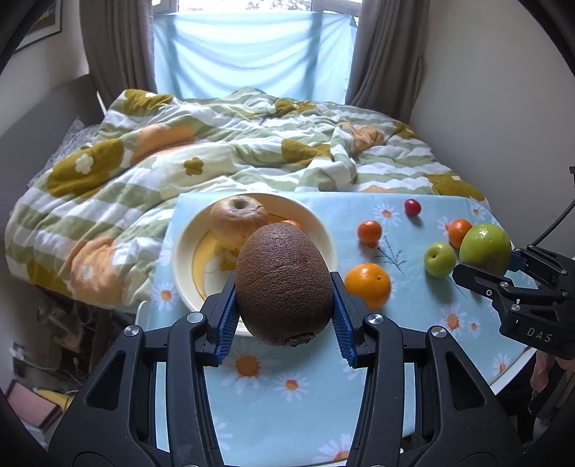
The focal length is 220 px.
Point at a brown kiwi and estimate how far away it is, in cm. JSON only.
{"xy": [284, 286], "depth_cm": 9.1}
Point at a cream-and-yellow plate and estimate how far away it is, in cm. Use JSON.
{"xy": [202, 266], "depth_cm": 26.6}
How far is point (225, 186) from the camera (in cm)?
63.1
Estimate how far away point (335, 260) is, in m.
0.255
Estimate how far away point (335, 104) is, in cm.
116.8
